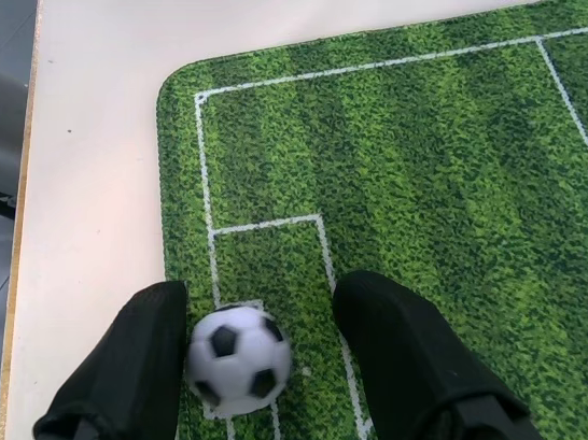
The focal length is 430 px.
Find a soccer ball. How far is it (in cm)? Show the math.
Position in the image: (239, 350)
Edges: (238, 307), (238, 413)
Apparent size = 413 - 307 = 106 px
Actual size ≈ 2.2 cm
Depth = focal length × actual size / apparent size = 430 × 2.2 / 106 = 8.9 cm
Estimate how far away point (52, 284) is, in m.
0.12
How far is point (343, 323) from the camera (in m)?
0.10
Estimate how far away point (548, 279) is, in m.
0.10
